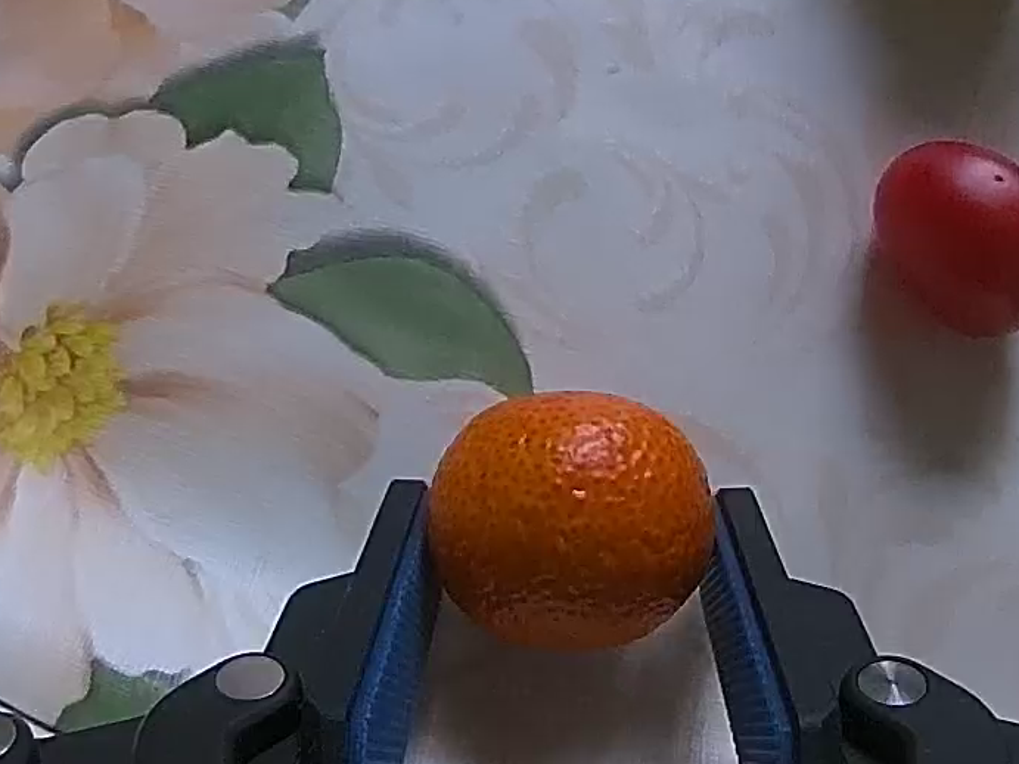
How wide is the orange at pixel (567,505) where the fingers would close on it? The orange at pixel (567,505): about 1.3 inches.
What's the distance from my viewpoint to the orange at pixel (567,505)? That's 3.9 inches.
